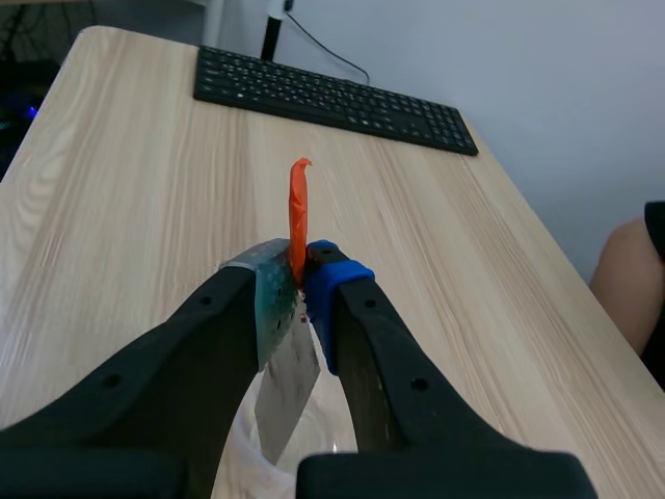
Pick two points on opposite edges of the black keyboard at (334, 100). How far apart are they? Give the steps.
Actual span ≈ 40.3 cm
Edges: (196, 72), (466, 127)
Apparent span = sqrt((466 - 196)^2 + (127 - 72)^2) = 276 px
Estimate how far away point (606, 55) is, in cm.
58.6
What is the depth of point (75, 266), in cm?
29.1
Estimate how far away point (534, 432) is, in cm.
32.0
